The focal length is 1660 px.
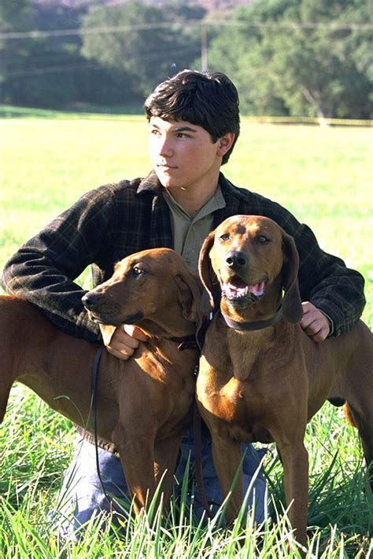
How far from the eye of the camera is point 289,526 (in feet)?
18.1

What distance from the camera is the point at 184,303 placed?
6.17 metres

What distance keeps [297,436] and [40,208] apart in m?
21.8

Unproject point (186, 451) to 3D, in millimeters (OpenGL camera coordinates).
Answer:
(2, -759, -7287)

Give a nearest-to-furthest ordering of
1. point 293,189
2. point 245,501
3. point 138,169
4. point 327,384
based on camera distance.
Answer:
point 245,501
point 327,384
point 293,189
point 138,169

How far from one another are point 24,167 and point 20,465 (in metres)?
37.4

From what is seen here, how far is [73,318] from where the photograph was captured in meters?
6.61

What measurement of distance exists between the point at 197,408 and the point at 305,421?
1.80 ft

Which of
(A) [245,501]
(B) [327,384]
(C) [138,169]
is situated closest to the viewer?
(A) [245,501]

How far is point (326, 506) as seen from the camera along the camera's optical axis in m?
6.74

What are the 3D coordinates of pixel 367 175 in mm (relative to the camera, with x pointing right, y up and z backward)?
(4606, 2638, -42031)

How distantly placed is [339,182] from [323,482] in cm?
3188

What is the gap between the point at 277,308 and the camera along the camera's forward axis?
19.6ft

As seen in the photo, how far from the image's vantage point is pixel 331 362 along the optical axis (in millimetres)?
6611

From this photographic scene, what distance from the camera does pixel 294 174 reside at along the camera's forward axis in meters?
41.9

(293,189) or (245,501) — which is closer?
(245,501)

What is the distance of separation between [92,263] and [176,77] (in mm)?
971

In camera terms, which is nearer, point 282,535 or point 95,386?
point 282,535

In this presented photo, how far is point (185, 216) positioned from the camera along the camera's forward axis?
23.8ft

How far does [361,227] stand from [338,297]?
15.1 m

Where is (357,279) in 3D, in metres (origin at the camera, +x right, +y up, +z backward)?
(0.76, 0.00, -7.36)

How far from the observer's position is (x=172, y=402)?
20.5 feet

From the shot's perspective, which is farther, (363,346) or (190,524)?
(363,346)
